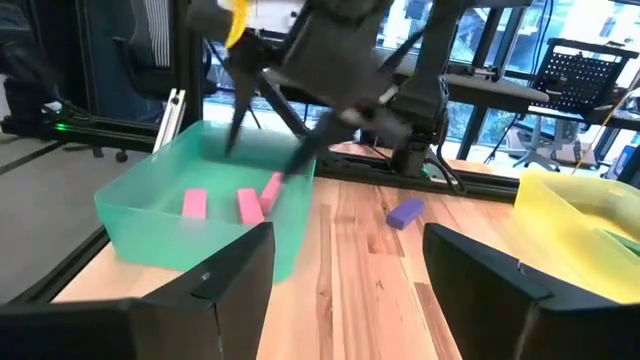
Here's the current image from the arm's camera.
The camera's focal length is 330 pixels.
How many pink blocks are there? Three.
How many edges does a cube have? A cube has twelve edges.
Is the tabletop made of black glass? No, it looks like light wood.
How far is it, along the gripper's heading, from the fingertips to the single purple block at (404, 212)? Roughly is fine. 12 in
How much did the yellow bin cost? Can't tell from the photo.
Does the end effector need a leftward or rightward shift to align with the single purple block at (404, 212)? Right
